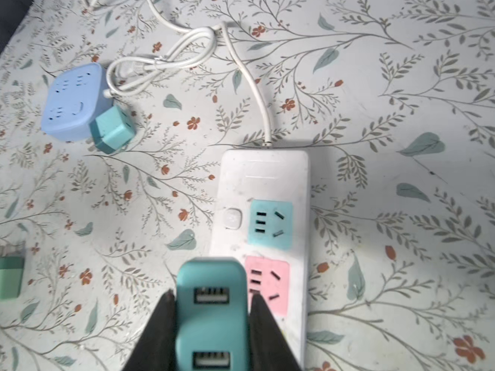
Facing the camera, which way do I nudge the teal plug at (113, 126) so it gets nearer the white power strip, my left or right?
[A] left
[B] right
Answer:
A
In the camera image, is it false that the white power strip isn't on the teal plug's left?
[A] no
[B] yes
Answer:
A
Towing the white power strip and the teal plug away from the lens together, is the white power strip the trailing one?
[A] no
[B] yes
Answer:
B
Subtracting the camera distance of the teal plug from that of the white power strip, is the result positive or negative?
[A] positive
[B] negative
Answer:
B
